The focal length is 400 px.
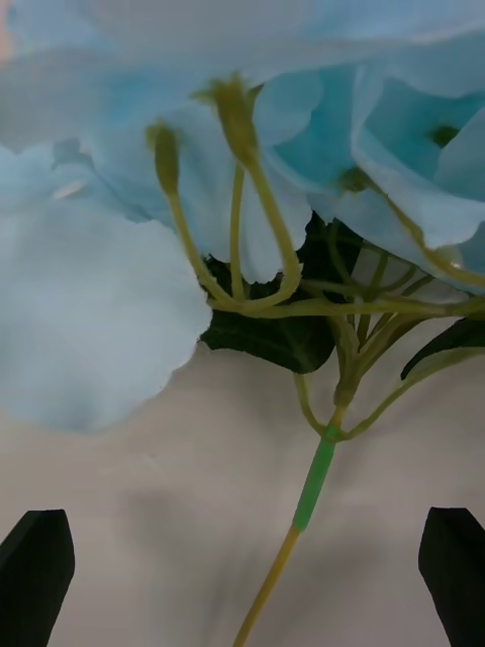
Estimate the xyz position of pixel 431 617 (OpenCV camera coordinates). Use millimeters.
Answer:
(60, 90, 122)

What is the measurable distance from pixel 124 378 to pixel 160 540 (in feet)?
0.314

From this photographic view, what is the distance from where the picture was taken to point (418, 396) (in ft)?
0.378

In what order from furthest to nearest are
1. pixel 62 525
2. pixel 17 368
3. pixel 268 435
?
pixel 268 435
pixel 62 525
pixel 17 368

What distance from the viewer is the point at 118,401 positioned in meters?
0.055

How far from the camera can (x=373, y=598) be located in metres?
0.123

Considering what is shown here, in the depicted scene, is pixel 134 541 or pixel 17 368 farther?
pixel 134 541

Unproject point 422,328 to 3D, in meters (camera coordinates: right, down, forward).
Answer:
(0.053, 0.001, 0.113)

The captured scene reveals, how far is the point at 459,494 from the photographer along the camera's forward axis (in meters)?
0.117

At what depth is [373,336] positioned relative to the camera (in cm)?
10.4

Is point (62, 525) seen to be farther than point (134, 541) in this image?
No

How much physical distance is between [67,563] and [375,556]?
3.49 inches

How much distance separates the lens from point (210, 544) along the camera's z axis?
12.6 centimetres

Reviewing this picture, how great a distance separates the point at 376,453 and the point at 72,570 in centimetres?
8.8

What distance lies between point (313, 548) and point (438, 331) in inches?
3.01

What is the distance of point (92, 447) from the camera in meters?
0.127

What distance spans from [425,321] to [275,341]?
50mm

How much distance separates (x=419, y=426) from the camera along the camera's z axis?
0.381 feet

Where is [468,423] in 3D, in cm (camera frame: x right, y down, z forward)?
(6.7, 2.9, 11.5)

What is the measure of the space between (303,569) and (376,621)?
2.8 cm

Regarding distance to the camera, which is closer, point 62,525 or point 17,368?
point 17,368

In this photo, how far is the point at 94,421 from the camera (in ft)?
0.179

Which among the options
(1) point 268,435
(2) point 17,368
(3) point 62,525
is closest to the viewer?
(2) point 17,368
